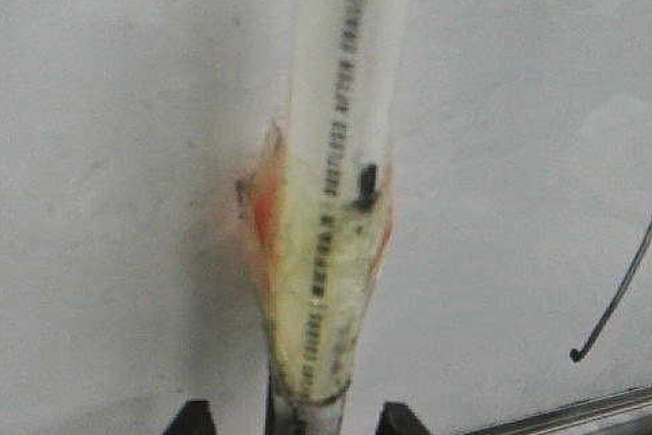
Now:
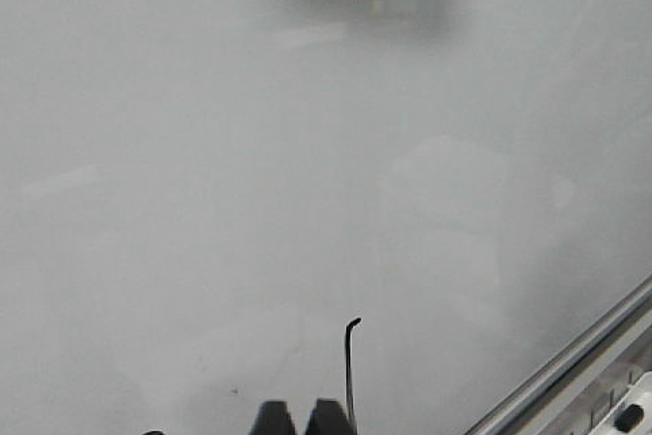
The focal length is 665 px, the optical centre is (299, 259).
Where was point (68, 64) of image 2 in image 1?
out of view
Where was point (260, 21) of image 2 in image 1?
out of view
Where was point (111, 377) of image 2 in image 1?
out of view
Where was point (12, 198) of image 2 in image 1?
out of view
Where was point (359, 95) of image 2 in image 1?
out of view
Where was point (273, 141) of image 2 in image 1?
out of view
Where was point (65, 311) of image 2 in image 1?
out of view
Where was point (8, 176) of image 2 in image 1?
out of view
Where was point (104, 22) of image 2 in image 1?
out of view
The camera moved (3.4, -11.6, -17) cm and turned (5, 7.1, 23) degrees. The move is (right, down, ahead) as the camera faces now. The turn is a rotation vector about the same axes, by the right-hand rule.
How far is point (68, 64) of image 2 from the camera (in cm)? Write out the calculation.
Match in image 1: out of view, so can't triangulate
Depth by eye ≈ 21.0 cm
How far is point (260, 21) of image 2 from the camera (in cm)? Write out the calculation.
Match in image 1: out of view, so can't triangulate
Depth by eye ≈ 25.8 cm
